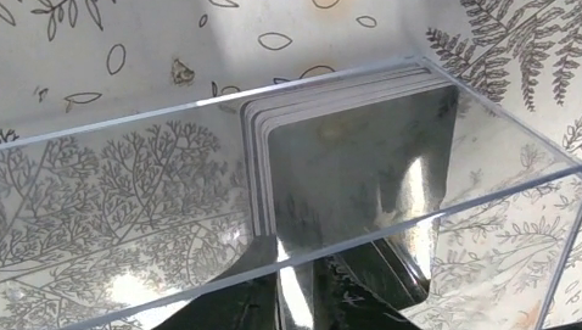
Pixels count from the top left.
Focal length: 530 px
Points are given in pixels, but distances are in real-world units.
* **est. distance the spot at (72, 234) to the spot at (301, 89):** 7 cm.
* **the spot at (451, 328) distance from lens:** 24 cm.
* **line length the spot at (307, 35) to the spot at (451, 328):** 16 cm.
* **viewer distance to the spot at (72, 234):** 14 cm.
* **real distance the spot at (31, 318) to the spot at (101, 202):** 5 cm.
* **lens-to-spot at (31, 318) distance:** 15 cm.
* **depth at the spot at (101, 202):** 14 cm.
